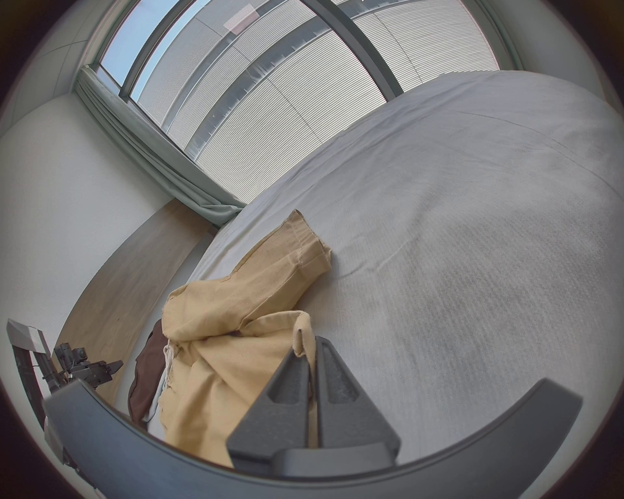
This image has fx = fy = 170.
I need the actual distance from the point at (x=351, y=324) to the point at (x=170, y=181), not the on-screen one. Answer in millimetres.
1461 mm
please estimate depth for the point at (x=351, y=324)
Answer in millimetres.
112 mm
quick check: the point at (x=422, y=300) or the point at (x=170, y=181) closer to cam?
the point at (x=422, y=300)
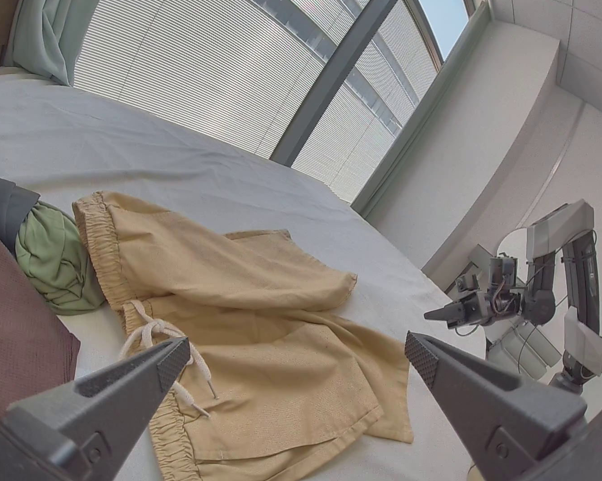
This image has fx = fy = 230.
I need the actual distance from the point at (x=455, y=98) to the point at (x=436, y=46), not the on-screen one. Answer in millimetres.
521 mm
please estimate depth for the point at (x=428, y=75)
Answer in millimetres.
1724 mm
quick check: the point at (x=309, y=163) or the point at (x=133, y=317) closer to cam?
the point at (x=133, y=317)
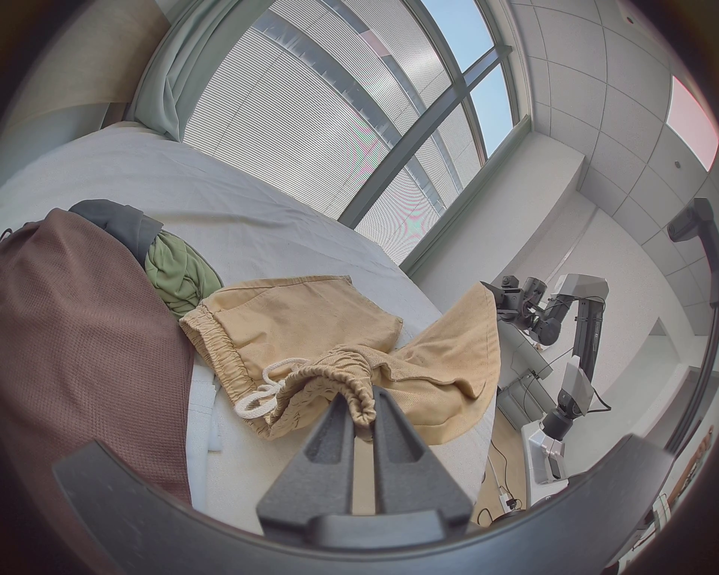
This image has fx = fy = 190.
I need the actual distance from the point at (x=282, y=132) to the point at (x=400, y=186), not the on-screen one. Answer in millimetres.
1040 mm
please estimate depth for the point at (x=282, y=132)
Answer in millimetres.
881 mm
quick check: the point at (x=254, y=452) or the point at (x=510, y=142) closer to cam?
the point at (x=254, y=452)
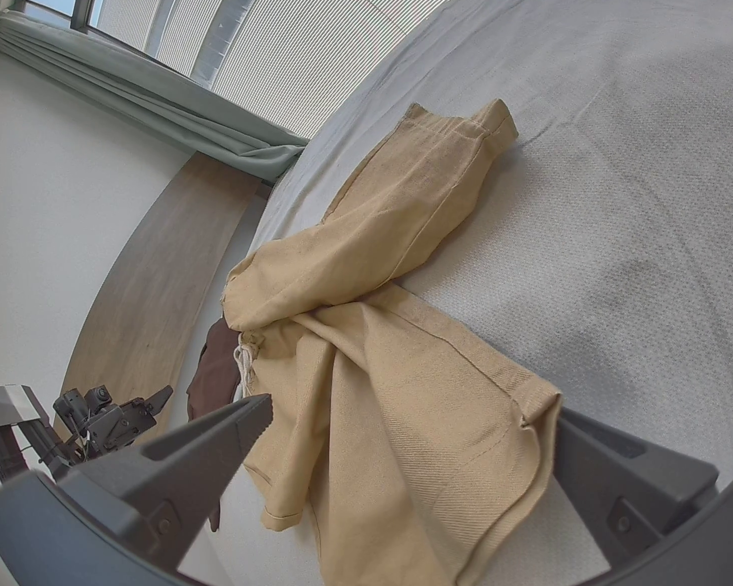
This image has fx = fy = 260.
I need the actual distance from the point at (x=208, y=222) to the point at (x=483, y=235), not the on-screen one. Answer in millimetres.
1249 mm
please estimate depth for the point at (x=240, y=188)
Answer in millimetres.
1215 mm
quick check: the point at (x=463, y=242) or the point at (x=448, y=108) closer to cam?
the point at (x=463, y=242)
